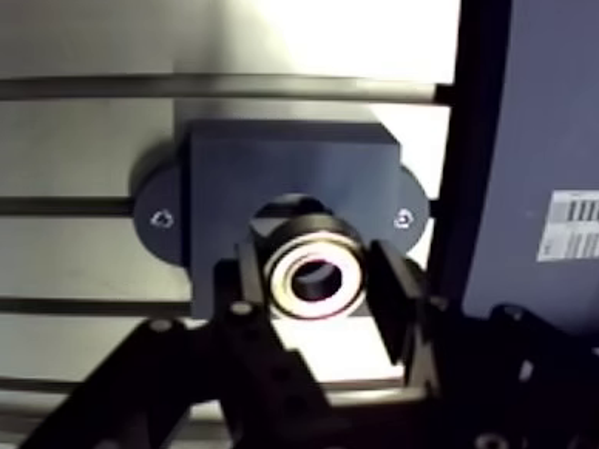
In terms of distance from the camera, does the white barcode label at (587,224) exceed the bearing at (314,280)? Yes.
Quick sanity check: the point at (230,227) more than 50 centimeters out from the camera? No.
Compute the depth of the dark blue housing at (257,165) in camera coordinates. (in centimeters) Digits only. 20.3
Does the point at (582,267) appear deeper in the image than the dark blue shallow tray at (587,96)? Yes.
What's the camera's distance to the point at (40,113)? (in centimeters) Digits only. 20.5
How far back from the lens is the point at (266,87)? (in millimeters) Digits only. 219
